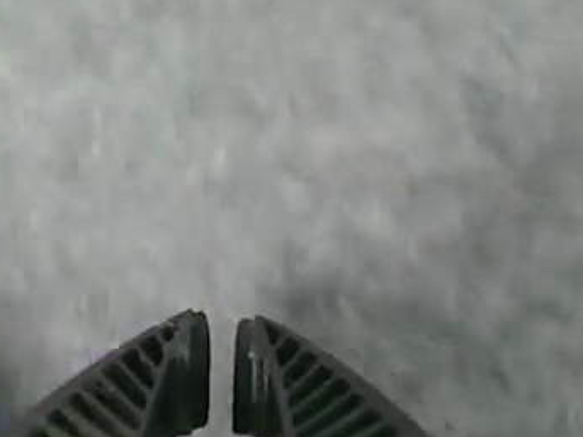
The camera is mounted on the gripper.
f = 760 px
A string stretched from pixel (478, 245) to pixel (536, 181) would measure 0.9 inches.
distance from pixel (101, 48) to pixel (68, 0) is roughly 0.7 inches
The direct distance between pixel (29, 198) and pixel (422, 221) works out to 3.6 inches.
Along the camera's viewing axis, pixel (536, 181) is 7.3 inches out.
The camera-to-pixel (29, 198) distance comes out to 7.0 inches.
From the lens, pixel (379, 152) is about 7.4 inches away.
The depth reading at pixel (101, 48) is 7.7 inches.
